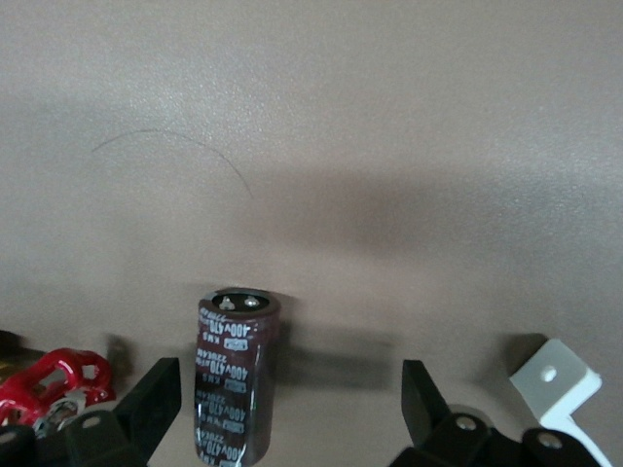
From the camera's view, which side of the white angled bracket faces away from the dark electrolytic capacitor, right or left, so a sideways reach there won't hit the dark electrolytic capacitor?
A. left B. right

B. right

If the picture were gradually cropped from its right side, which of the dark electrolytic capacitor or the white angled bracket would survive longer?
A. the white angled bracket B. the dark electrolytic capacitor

B. the dark electrolytic capacitor

